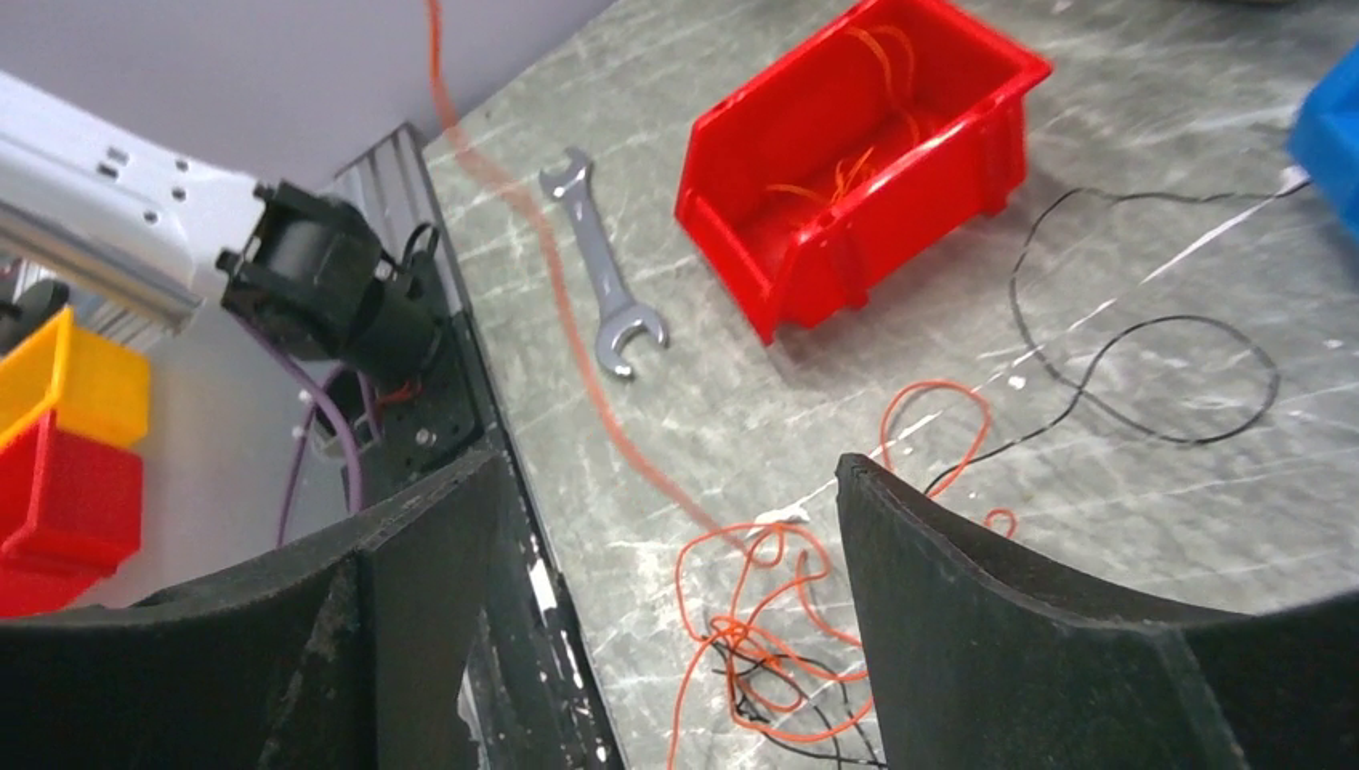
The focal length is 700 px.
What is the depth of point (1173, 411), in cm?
30.2
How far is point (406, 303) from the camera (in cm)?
47.6
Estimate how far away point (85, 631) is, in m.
0.048
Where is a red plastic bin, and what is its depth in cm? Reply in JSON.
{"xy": [856, 151], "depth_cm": 43.4}
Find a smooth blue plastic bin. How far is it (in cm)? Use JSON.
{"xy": [1322, 143], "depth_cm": 28.2}
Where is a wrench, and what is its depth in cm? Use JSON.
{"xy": [630, 316], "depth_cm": 44.7}
